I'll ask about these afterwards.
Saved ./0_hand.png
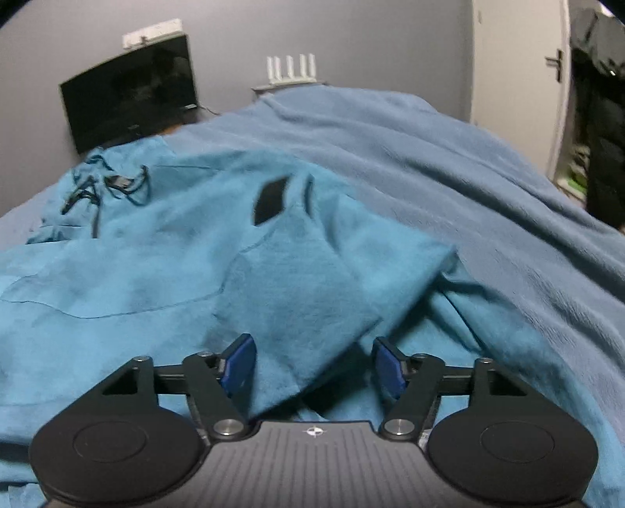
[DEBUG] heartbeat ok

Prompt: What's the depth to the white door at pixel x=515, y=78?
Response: 62.8 inches

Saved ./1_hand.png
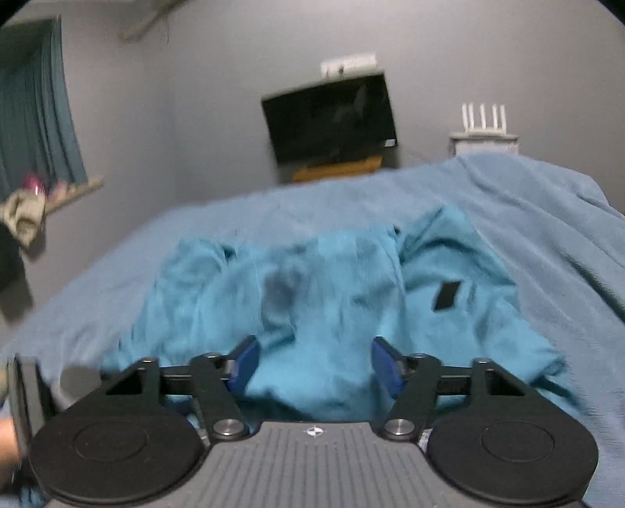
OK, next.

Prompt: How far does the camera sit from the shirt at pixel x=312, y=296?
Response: 14.3 inches

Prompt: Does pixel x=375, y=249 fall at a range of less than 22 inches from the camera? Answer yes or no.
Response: yes

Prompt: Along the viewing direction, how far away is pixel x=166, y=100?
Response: 80.6 inches

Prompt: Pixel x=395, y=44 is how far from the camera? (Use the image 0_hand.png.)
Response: 67.6 inches

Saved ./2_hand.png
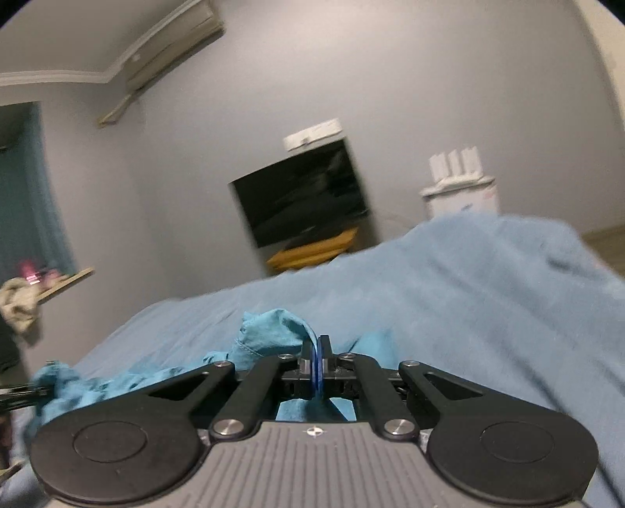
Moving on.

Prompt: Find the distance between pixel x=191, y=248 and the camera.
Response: 93.8 inches

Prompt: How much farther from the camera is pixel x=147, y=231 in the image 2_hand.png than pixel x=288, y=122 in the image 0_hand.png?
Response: 71.2 inches

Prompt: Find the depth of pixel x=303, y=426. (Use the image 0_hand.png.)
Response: 2.4 inches

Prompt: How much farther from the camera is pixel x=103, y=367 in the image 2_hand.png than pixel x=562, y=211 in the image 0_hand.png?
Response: 16.2 inches

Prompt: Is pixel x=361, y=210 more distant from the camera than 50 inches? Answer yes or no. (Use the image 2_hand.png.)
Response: yes

